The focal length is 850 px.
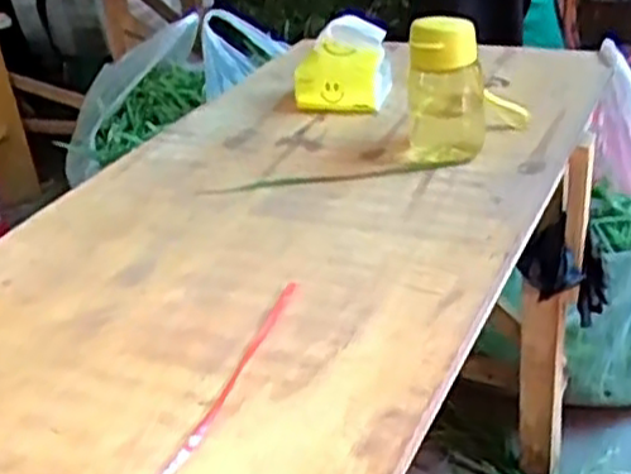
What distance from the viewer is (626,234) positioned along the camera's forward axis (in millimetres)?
1352

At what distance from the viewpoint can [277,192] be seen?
2.641 feet

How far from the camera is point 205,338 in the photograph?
624 millimetres

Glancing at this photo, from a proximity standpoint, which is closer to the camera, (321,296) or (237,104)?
(321,296)

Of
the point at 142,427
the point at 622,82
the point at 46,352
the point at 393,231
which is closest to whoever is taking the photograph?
the point at 142,427

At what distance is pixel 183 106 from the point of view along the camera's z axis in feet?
5.06

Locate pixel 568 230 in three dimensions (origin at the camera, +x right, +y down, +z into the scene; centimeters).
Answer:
(29.1, -0.7, 97.6)

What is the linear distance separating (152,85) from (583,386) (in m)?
0.93

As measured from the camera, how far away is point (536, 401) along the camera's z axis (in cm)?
118.0

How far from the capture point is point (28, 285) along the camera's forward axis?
72.6 cm

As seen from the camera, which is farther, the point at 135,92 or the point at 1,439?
the point at 135,92

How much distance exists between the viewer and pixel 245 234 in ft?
2.42

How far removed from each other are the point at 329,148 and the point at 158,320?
327 millimetres

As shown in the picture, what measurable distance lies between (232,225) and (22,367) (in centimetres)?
21.7

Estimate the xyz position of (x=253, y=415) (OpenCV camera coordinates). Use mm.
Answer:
(-39, 113, 545)

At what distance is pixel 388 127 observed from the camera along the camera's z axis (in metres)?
0.92

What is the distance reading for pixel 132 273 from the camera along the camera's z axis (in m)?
0.71

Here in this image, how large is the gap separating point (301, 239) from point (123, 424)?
241mm

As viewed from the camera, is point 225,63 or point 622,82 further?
point 225,63

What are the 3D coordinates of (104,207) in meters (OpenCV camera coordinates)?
(-0.202, -0.028, 0.817)

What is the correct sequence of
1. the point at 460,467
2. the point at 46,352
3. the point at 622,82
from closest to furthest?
the point at 46,352
the point at 622,82
the point at 460,467

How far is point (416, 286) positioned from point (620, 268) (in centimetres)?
52.9

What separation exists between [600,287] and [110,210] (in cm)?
59.6
